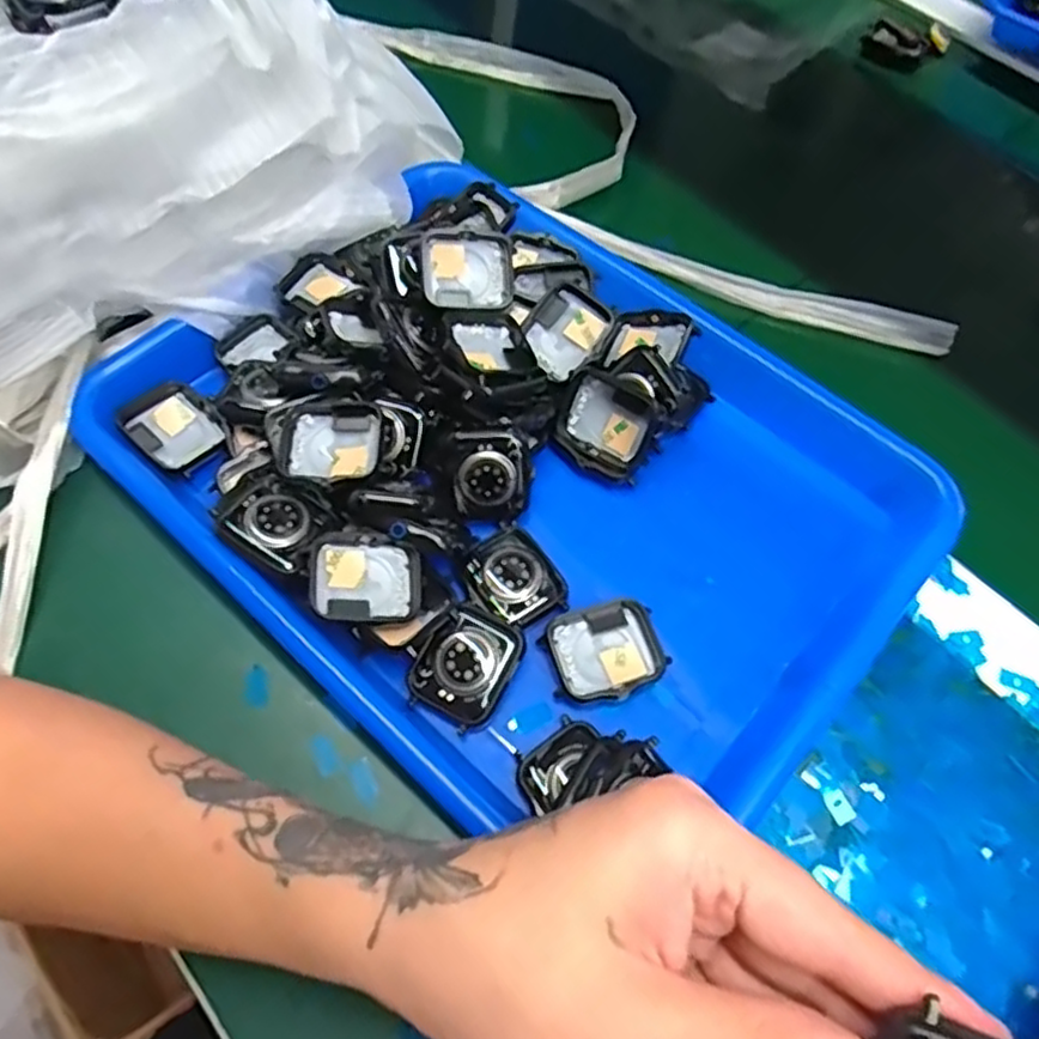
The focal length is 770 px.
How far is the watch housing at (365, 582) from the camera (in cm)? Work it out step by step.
Endpoints: (309, 577), (421, 577)
Real span ≈ 4.5 cm
Apparent span = 421 - 309 = 112 px
Distance = focal length · real span / apparent span = 770 · 4.5 / 112 = 30.9 cm
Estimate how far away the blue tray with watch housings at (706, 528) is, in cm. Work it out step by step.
Endpoints: (117, 353), (776, 798)
Real span ≈ 35.3 cm
Apparent span = √((776 - 117)² + (798 - 353)²) = 795 px
Distance = focal length · real span / apparent span = 770 · 35.3 / 795 = 34.2 cm
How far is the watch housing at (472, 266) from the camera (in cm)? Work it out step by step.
Endpoints: (420, 271), (513, 271)
Real span ≈ 4.4 cm
Apparent span = 513 - 420 = 93 px
Distance = focal length · real span / apparent span = 770 · 4.4 / 93 = 36.4 cm
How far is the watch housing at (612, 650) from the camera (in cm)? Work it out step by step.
Endpoints: (555, 671), (657, 638)
Real span ≈ 4.4 cm
Apparent span = √((657 - 555)² + (671 - 638)²) = 107 px
Distance = focal length · real span / apparent span = 770 · 4.4 / 107 = 31.7 cm
